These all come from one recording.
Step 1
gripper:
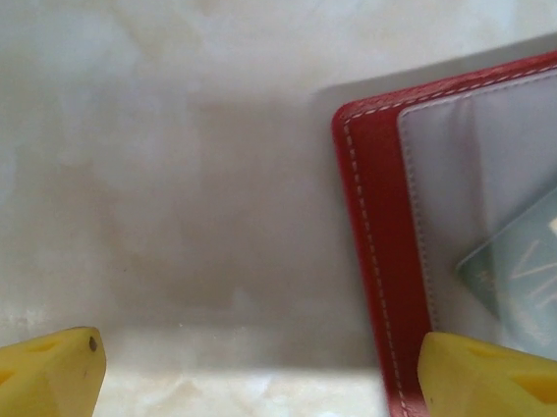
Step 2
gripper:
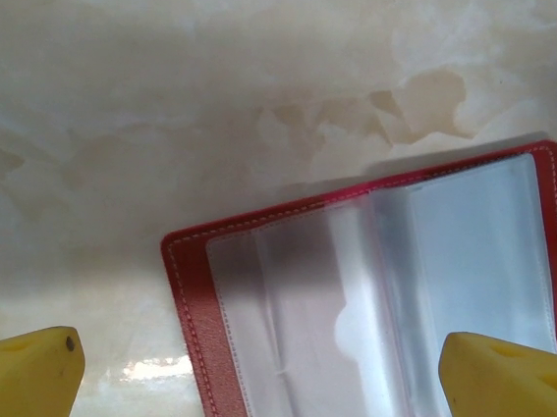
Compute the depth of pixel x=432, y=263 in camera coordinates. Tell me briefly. 15.0 cm, roughly.
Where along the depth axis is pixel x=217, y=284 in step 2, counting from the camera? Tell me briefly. Maybe 13.7 cm.
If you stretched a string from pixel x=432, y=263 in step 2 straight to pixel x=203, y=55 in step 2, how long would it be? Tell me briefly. It's about 11.3 cm.
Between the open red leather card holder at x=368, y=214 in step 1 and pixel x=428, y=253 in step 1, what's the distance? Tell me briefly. The distance is about 1.9 cm.
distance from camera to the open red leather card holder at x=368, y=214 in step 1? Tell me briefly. 9.7 cm, roughly.
